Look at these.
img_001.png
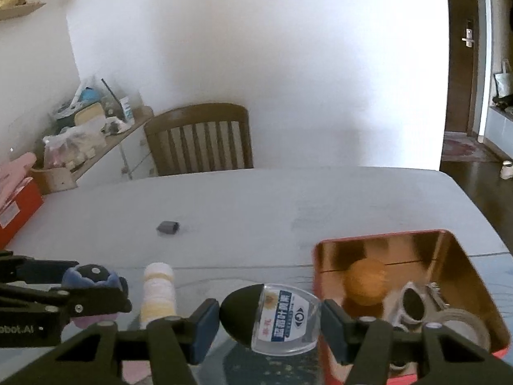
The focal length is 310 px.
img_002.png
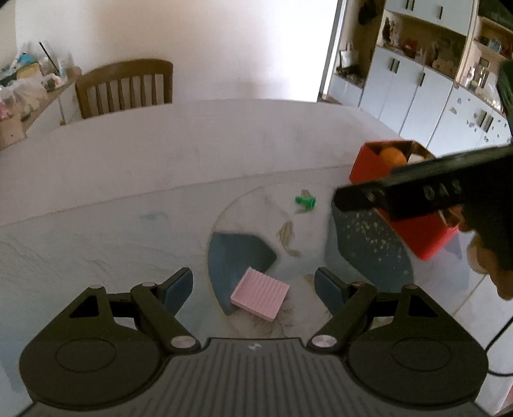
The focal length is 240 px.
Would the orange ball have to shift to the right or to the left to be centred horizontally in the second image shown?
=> left
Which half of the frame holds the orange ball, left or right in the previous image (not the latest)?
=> right
